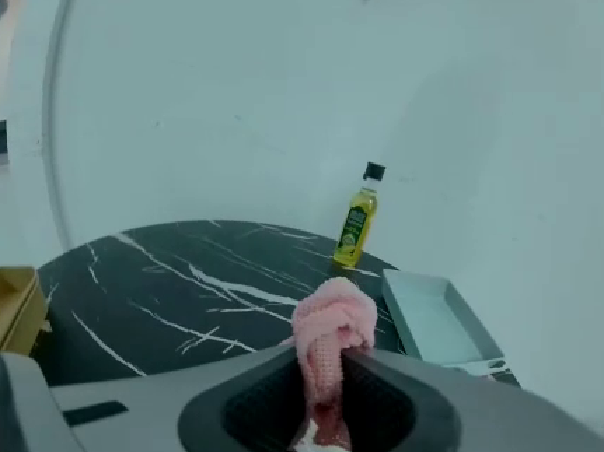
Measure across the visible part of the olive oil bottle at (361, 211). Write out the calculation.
Actual span ≈ 20.7 cm
Edges: (343, 265), (377, 164)
Apparent span = √((377 - 343)² + (265 - 164)²) = 107 px
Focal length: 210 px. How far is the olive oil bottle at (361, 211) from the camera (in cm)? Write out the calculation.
Depth = focal length × actual span / apparent span = 210 × 20.7 / 107 = 40.6 cm
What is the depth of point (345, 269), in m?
0.42
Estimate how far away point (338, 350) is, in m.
0.09
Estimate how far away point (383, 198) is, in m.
0.71
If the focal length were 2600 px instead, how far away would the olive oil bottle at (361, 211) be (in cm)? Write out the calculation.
Depth = focal length × actual span / apparent span = 2600 × 20.7 / 107 = 503.0 cm
